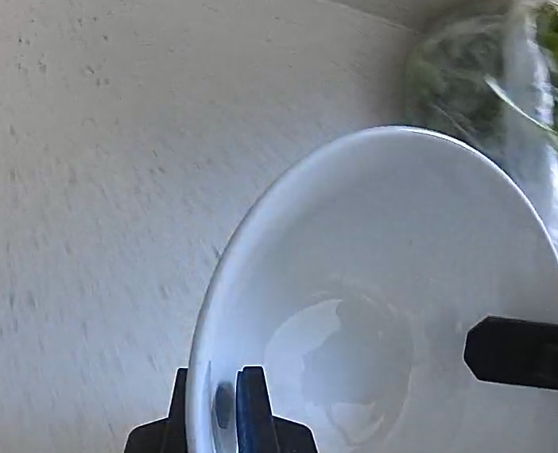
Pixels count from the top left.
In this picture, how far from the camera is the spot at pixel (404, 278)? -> around 5.5 inches
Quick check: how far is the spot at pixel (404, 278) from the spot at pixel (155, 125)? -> around 5.6 inches
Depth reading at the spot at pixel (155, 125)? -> around 8.9 inches
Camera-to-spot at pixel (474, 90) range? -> around 10.4 inches
